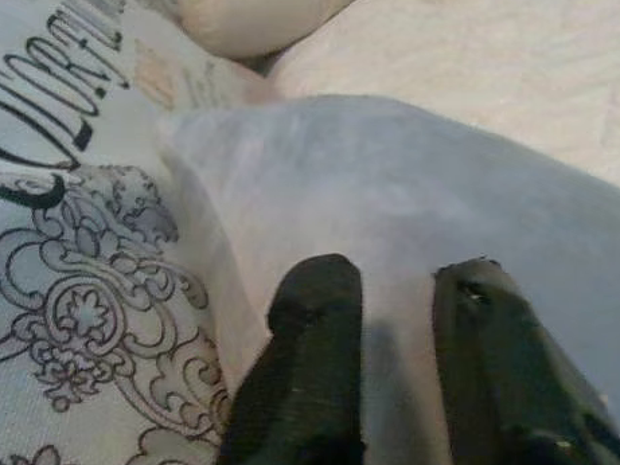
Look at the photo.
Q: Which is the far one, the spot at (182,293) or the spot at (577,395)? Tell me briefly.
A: The spot at (182,293) is further away.
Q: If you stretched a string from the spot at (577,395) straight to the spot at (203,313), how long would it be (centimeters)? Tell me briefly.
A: I'd say 19.9 cm.
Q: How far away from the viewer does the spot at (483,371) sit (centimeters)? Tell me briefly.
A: Approximately 6.9 cm.
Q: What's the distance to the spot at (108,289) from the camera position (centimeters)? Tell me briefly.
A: Maybe 21.7 cm.
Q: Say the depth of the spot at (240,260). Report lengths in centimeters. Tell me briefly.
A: The depth is 21.7 cm.
